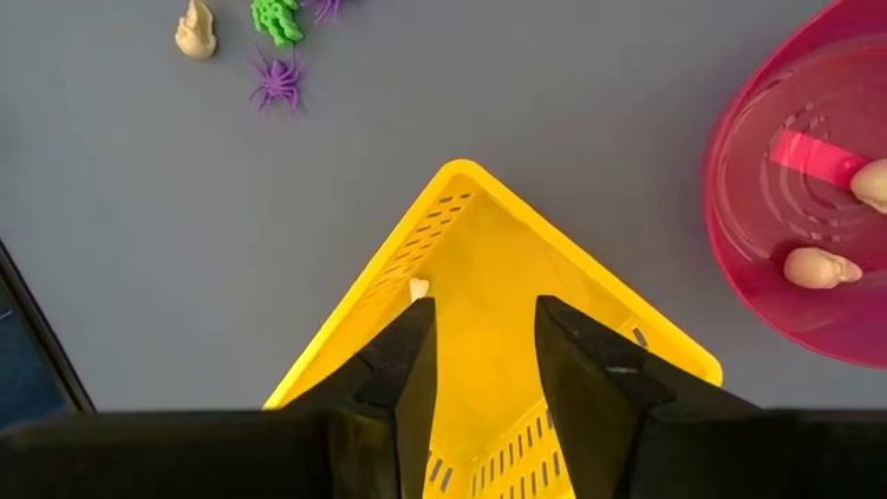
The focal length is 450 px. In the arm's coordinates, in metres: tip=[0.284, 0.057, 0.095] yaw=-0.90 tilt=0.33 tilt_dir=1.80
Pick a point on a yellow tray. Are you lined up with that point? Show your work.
Yellow tray: pixel (471, 264)
Where the gripper would land: (530, 243)
Offset right in the image: about -0.026 m
Offset up in the image: about -0.012 m
Image right, in the arm's axes = (cos(yaw), sin(yaw)) = (cos(-0.90), sin(-0.90)) = (0.622, -0.783)
Image up, in the arm's axes = (-sin(yaw), cos(yaw)) = (0.783, 0.622)
Move = offset right * image right + offset up * image up = -0.026 * (0.622, -0.783) + (-0.012) * (0.783, 0.622) = (-0.026, 0.013) m
Goal = tip + move = (0.284, 0.057) + (-0.026, 0.013) = (0.258, 0.070) m
Distance to move = sqrt((-0.026)^2 + 0.013^2) = 0.029 m
Lined up (within 0.02 m)? 0.029 >= 0.02, so no
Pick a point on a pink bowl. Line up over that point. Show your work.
Pink bowl: pixel (803, 208)
Where the gripper would land: (530, 243)
Offset right in the image: about 0.102 m
Offset up in the image: about 0.020 m
Image right, in the arm's axes = (cos(yaw), sin(yaw)) = (cos(-0.90), sin(-0.90)) = (0.622, -0.783)
Image up, in the arm's axes = (-sin(yaw), cos(yaw)) = (0.783, 0.622)
Move = offset right * image right + offset up * image up = 0.102 * (0.622, -0.783) + 0.020 * (0.783, 0.622) = (0.079, -0.067) m
Goal = tip + move = (0.284, 0.057) + (0.079, -0.067) = (0.363, -0.010) m
Distance to move = sqrt(0.079^2 + (-0.067)^2) = 0.104 m
Already lined up (within 0.02 m)? 0.104 >= 0.02, so no
